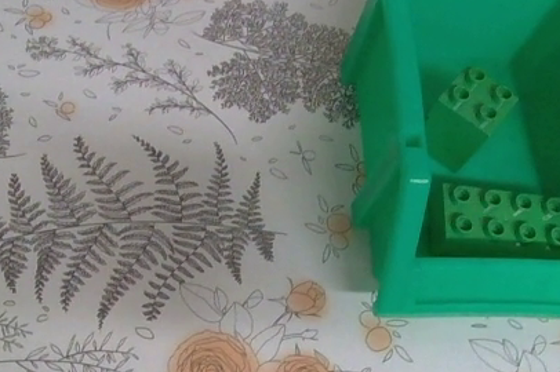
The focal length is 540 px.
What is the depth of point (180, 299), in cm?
25.4
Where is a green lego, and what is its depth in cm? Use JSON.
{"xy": [480, 222], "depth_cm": 26.1}
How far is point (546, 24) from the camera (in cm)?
29.5
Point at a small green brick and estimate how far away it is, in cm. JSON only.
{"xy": [473, 106], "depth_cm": 26.5}
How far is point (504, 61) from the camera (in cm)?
32.7
